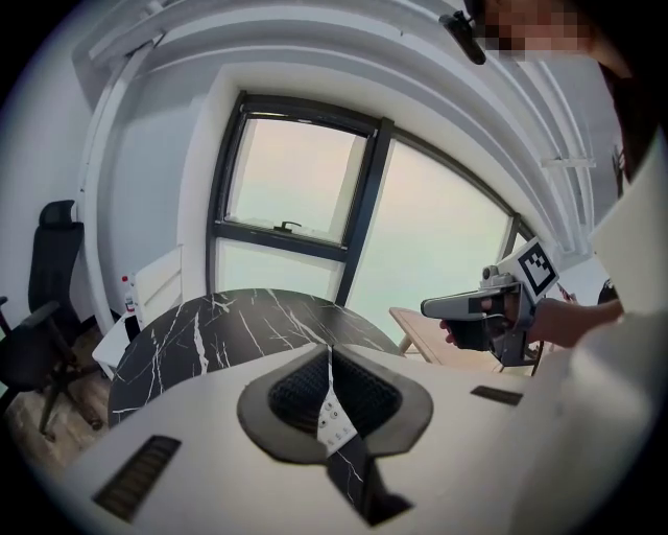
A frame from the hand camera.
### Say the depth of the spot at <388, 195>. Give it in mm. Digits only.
948

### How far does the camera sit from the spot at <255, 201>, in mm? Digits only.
898

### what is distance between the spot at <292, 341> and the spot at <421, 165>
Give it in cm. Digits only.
127.9

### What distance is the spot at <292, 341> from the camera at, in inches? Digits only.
16.9

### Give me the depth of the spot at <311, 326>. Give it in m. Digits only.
0.517

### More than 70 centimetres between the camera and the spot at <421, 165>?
Yes

